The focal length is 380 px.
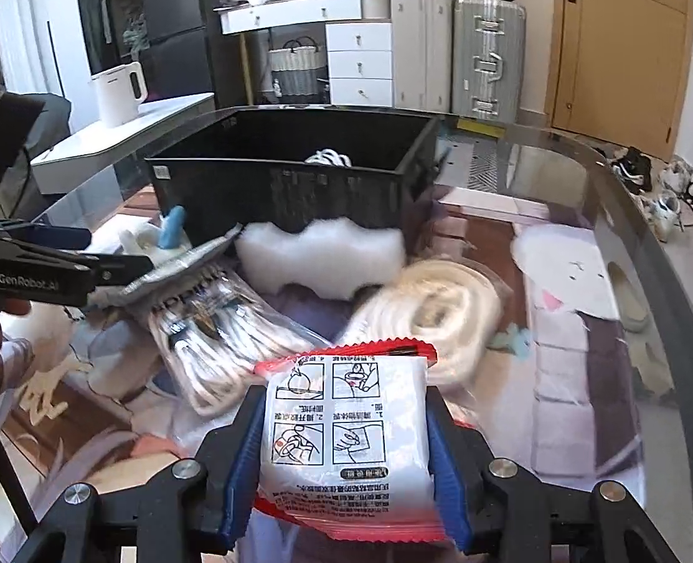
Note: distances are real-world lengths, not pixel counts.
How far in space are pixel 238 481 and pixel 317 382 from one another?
0.140 ft

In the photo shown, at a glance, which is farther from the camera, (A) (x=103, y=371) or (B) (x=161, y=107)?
(B) (x=161, y=107)

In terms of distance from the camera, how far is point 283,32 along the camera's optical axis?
6.936 ft

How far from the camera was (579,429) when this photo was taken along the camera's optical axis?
0.478 feet

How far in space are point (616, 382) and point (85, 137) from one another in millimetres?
1588

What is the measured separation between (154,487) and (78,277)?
0.135m

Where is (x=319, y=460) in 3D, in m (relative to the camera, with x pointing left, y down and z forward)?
(0.007, 0.047, 0.092)

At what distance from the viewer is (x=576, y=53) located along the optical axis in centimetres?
165.1

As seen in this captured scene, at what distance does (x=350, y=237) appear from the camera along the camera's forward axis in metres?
0.194

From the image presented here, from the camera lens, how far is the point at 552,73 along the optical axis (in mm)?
1799

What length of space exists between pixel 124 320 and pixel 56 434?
0.288 ft

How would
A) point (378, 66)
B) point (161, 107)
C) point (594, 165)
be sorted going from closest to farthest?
point (594, 165) → point (161, 107) → point (378, 66)

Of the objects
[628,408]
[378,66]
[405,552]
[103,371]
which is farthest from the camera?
[378,66]

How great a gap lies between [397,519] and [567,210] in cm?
31.5

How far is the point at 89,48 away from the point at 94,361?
3.264 meters

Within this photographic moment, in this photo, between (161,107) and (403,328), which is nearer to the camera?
(403,328)

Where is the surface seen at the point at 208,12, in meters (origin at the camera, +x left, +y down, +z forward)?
(0.807, -1.617, 1.753)

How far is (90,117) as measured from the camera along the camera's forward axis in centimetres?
248.6

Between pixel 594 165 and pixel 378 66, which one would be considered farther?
pixel 378 66

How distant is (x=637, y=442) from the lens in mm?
134

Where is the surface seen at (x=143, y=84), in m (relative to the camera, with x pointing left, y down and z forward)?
(0.775, -0.773, 1.179)

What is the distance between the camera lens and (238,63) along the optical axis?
2.097m

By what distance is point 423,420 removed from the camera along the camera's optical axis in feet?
0.324
